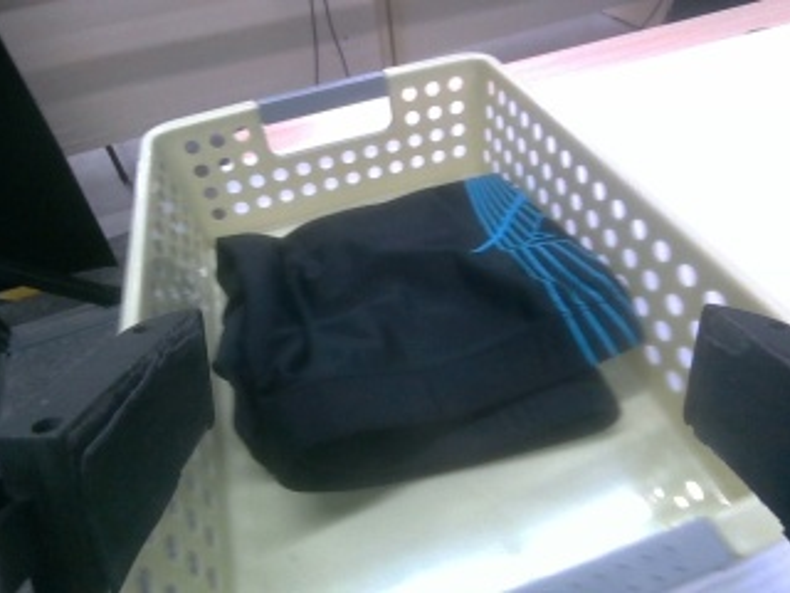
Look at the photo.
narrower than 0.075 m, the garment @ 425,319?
no

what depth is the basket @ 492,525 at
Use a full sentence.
The basket @ 492,525 sits 21 cm from the camera.

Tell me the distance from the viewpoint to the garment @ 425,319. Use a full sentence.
The garment @ 425,319 lies at roughly 24 cm from the camera.

